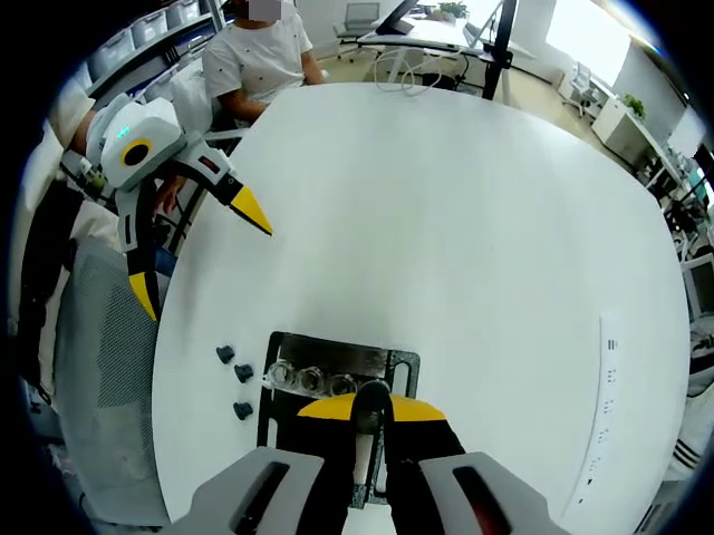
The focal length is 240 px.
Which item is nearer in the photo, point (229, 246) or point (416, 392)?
point (416, 392)

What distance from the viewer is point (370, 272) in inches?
9.03

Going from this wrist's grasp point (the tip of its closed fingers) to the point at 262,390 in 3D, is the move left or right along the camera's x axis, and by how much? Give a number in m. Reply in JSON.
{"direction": "left", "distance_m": 0.100}

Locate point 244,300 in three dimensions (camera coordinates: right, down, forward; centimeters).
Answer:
(-13.1, 1.8, 22.5)

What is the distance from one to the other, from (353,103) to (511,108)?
0.349m

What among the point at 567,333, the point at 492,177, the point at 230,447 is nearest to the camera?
the point at 230,447

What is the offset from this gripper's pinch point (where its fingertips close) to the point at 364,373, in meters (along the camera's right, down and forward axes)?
(-0.008, 0.002, 0.032)

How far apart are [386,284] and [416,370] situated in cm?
8.5

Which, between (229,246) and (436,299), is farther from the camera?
(229,246)

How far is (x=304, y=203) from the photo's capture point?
261 mm

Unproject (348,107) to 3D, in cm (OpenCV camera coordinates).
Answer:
(-3.6, -31.1, 33.3)

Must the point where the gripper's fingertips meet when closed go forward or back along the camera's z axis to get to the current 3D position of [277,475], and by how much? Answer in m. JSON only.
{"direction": "back", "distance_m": 0.081}

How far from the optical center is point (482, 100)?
13.70 inches

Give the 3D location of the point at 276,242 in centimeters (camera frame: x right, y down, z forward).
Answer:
(-10.3, -4.5, 24.6)

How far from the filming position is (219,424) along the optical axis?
0.596 ft

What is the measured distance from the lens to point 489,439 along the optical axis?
169 millimetres

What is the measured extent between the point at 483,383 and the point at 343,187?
0.262 m

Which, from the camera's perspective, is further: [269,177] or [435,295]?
[269,177]

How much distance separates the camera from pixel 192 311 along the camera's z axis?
22.3 cm

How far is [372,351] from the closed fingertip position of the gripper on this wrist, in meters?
0.041

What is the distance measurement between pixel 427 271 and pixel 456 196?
10.8cm

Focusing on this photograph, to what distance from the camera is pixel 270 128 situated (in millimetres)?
324

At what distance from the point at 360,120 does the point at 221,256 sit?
0.954 feet

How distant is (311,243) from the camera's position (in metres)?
0.243

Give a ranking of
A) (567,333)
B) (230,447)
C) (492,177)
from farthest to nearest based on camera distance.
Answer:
(492,177) > (567,333) > (230,447)

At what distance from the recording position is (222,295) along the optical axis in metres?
0.228

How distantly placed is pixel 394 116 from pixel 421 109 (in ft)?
0.190
